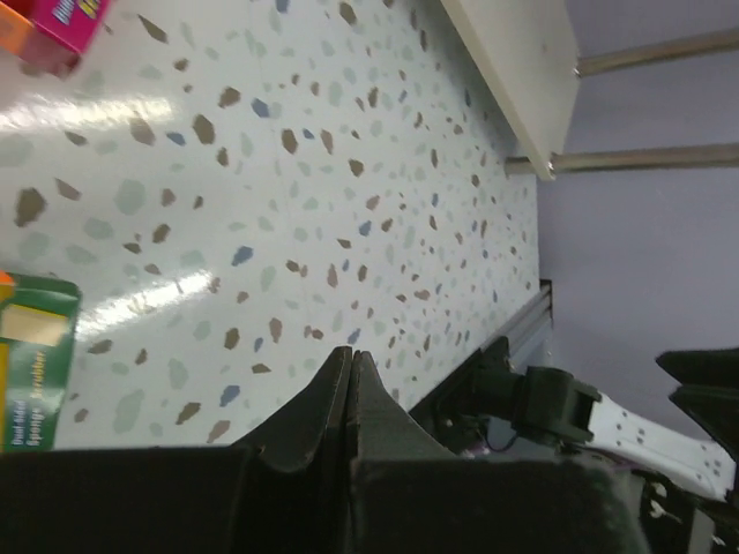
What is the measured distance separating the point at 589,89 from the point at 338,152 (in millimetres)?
486

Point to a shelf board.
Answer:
[520, 69]

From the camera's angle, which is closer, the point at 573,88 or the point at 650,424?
the point at 650,424

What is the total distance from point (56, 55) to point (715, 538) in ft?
2.66

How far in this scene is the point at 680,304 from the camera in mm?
690

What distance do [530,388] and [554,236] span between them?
1.117 feet

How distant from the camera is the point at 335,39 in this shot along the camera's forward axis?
1.220ft

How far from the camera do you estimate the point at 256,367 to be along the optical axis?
0.35 m

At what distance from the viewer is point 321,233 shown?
38.4 centimetres

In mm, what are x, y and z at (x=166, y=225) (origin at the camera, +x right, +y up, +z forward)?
(-132, 35, 282)

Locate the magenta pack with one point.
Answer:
(64, 17)

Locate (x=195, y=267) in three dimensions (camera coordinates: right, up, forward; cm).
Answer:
(-12.1, 0.9, 30.0)

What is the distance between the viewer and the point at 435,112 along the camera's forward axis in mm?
493

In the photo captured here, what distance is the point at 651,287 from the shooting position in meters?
0.71

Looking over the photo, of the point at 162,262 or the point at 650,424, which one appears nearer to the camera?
the point at 162,262

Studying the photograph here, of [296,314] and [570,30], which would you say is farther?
[570,30]

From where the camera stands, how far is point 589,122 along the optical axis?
68.7 cm

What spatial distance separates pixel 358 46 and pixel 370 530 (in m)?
0.43

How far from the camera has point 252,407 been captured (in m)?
0.35
